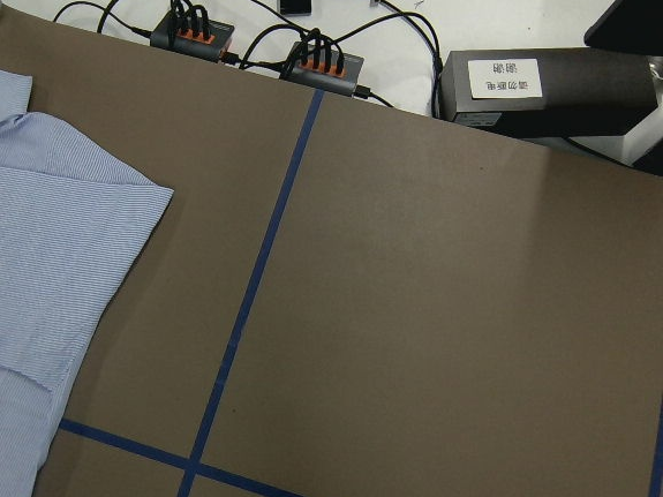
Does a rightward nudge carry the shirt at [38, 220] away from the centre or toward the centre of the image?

toward the centre

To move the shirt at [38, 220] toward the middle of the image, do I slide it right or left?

right

